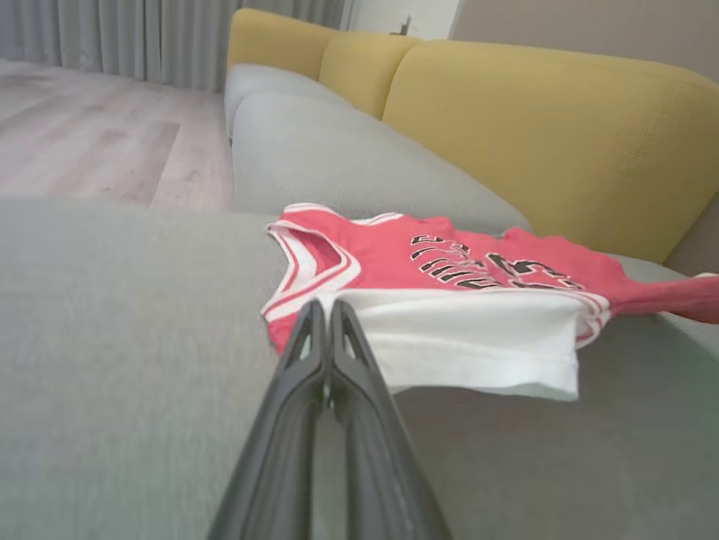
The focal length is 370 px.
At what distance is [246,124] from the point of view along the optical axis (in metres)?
1.09

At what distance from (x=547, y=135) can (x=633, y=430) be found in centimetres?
74.7

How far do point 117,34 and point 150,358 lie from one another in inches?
145.96

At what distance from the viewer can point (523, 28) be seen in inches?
52.77

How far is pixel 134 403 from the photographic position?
163mm

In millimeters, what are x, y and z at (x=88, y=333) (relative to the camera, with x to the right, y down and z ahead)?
(-153, 36, 190)

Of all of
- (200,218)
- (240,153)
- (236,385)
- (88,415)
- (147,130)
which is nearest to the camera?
(88,415)

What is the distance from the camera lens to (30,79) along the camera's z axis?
2.16m

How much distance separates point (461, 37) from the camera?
166.8 cm

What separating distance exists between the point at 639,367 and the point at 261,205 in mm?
561

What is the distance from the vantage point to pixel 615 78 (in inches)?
28.97

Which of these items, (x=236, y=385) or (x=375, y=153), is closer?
(x=236, y=385)

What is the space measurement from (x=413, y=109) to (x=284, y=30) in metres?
1.59

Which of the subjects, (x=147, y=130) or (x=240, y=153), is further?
(x=147, y=130)

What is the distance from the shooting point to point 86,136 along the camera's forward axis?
1.50 meters

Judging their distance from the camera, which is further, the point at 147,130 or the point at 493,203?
the point at 147,130

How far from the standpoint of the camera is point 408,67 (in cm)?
145.0

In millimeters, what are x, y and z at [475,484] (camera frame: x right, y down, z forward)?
(58, 107, 180)

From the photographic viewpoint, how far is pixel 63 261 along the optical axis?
240 millimetres

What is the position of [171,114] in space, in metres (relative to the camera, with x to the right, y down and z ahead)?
(-1.167, -0.972, 2.199)

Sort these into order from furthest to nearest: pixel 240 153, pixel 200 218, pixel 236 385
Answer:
pixel 240 153
pixel 200 218
pixel 236 385

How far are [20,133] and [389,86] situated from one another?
154.8cm

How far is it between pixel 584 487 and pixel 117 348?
26.5 cm
